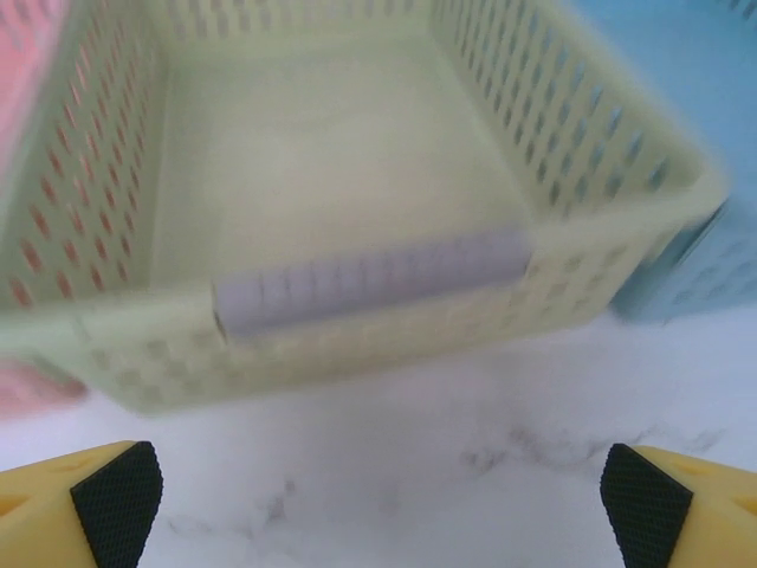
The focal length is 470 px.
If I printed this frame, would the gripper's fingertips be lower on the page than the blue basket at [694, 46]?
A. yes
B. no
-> A
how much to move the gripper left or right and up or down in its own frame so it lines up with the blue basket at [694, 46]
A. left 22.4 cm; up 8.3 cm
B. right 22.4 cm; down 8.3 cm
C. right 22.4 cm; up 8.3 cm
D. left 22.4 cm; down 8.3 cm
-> C
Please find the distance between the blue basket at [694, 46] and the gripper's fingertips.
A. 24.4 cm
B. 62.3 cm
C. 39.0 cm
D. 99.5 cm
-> C
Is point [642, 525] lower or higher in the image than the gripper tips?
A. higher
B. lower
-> B
